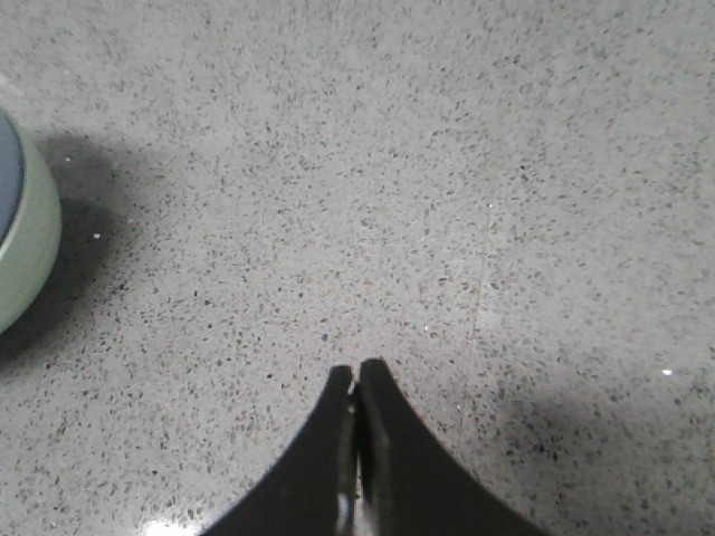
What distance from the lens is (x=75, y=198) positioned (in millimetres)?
286

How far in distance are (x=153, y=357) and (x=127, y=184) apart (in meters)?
0.096

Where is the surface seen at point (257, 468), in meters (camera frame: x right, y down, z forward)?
(-0.037, 0.083, 0.215)

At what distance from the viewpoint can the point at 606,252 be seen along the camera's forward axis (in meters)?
0.228

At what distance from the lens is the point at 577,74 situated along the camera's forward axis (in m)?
0.267

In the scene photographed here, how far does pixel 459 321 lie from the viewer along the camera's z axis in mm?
226

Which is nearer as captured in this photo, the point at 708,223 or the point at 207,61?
the point at 708,223

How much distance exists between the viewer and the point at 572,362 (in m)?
0.212

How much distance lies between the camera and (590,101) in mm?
260

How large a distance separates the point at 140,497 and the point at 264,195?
0.140 meters

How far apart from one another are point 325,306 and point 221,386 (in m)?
0.055

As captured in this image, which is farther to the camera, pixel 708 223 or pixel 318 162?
pixel 318 162

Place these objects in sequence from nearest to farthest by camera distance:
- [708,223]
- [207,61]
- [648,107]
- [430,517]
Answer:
[430,517], [708,223], [648,107], [207,61]

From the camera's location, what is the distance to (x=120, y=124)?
303mm

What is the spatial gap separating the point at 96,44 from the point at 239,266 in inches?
7.25

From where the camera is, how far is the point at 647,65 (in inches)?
10.36

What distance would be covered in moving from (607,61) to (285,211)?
6.73 inches

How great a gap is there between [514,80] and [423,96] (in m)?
0.044

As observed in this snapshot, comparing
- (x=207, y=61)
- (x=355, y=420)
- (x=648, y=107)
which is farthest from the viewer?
(x=207, y=61)

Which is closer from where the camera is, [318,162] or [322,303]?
[322,303]

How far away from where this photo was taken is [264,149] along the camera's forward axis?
0.280 meters

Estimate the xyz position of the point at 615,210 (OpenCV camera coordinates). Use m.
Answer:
(0.111, -0.019, 0.235)

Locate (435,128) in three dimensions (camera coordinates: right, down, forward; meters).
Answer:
(0.040, -0.061, 0.268)
